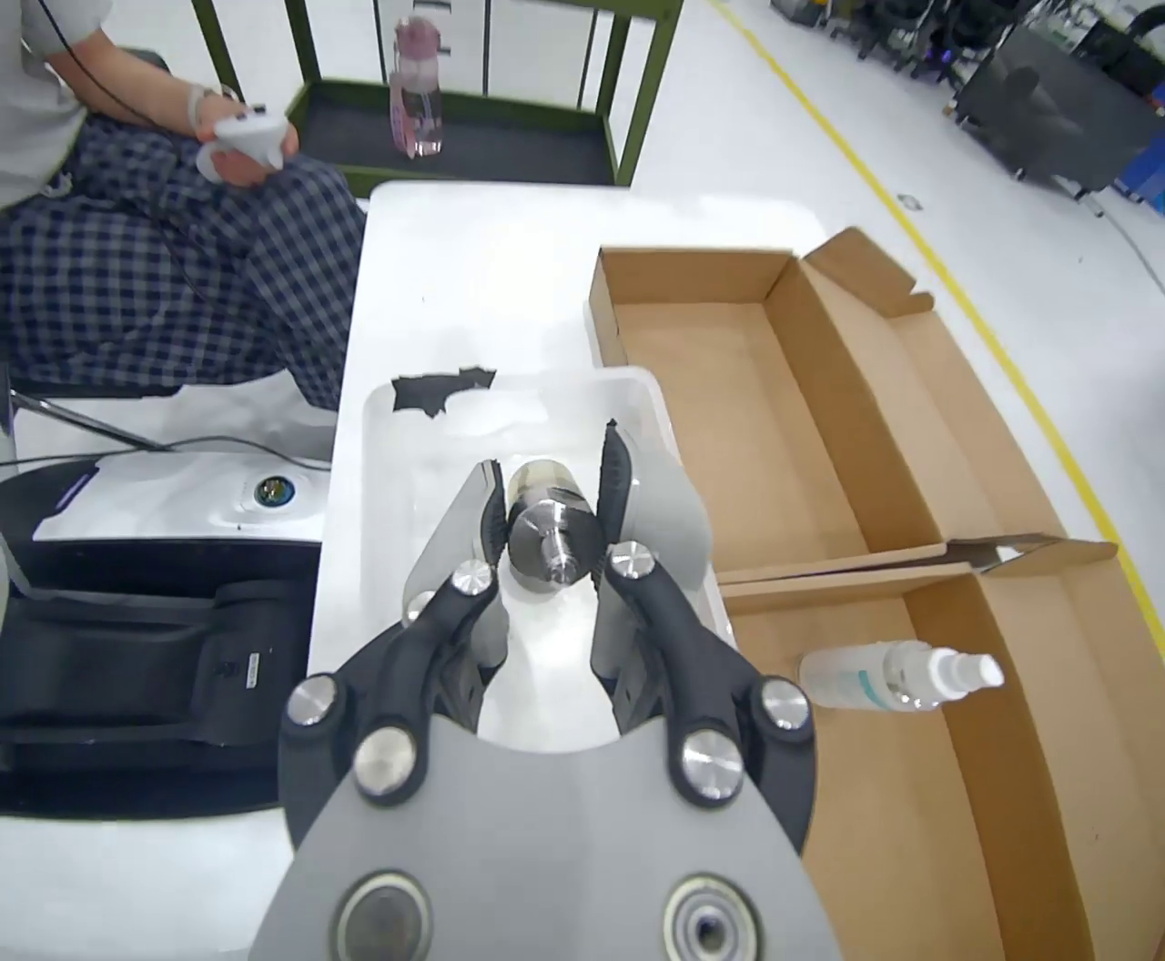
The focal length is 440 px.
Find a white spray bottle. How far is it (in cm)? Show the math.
Pixel: (897, 680)
Edge pixels: (901, 641), (901, 712)
Span in pixels = 712 − 641 = 71 px
Physical span ≈ 3.9 cm
Depth = focal length × physical span / span in pixels = 440 × 3.9 / 71 = 24.2 cm
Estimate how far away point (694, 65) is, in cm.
217.5
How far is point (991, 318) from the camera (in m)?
1.533
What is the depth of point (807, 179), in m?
1.779
